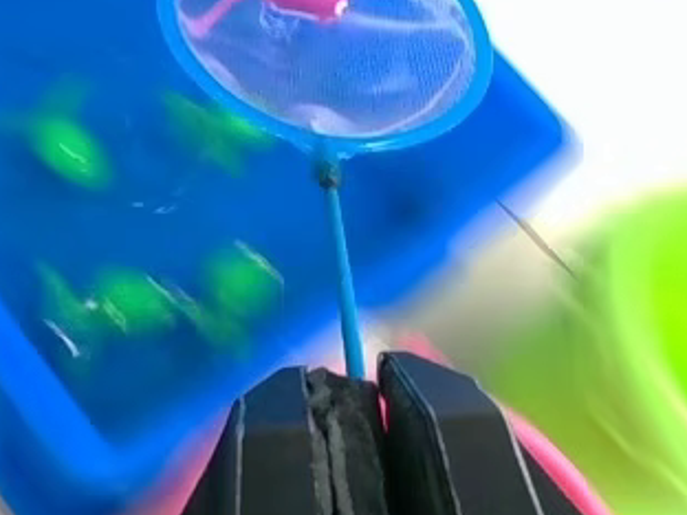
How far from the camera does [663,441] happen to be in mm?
246

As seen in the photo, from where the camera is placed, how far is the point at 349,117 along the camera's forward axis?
0.596ft

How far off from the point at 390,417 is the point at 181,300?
191mm

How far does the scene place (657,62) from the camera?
0.501 m

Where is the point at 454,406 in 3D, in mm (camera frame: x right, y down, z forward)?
(10, 13, 74)

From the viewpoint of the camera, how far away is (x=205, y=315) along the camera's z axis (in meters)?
0.264

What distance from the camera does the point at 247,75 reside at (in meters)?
0.180

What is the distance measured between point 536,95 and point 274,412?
9.93 inches

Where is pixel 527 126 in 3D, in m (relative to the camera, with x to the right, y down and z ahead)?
(0.063, -0.045, 0.304)

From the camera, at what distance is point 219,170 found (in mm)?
297

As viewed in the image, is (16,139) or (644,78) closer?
(16,139)

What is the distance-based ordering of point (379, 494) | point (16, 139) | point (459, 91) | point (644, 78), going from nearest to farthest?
point (379, 494), point (459, 91), point (16, 139), point (644, 78)

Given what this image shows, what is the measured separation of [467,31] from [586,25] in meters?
0.318

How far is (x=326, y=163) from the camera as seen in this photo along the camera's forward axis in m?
0.186

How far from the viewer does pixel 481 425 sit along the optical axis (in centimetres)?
7.2

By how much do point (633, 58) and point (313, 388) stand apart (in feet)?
1.510

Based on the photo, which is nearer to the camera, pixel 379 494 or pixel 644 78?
pixel 379 494

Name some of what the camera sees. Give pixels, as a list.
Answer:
- small round mesh net (322,25)
